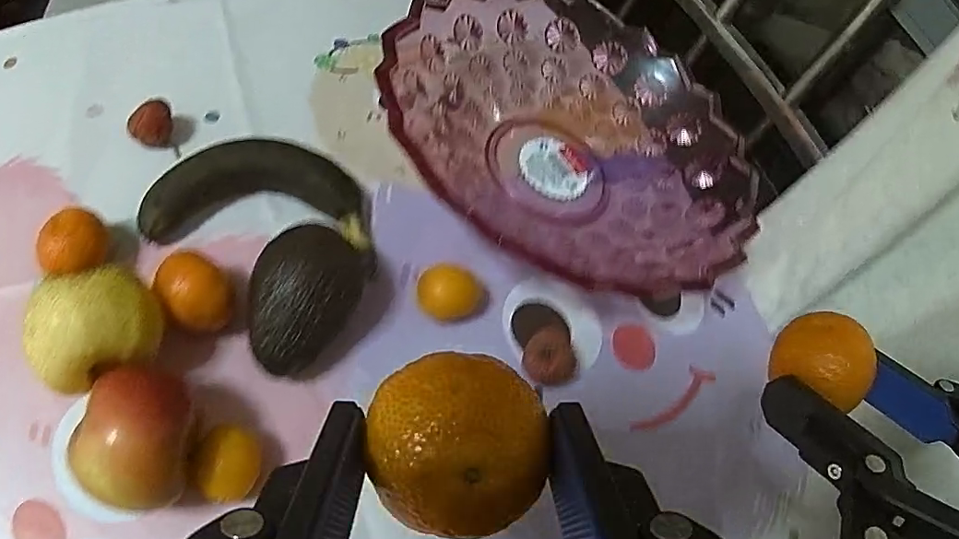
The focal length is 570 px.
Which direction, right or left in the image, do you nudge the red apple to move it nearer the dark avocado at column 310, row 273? right
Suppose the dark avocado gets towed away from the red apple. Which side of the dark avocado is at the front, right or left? right
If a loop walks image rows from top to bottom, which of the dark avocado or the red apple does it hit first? the dark avocado
